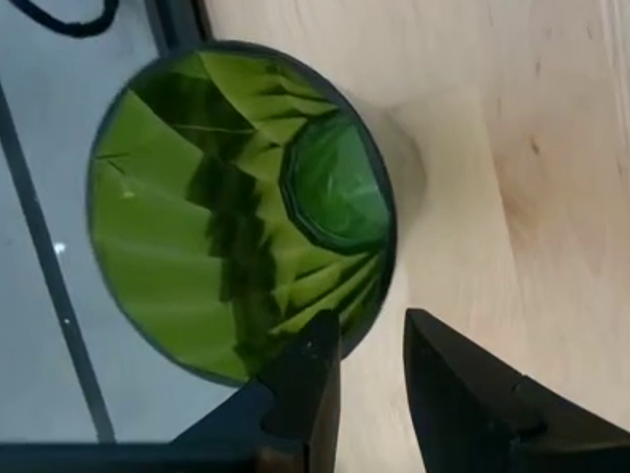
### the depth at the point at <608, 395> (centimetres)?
20.1

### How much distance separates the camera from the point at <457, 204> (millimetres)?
207

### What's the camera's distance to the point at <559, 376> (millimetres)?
206

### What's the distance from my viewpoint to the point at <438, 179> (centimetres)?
20.8

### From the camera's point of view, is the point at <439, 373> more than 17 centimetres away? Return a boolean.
False

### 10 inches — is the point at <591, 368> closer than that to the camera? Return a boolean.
True

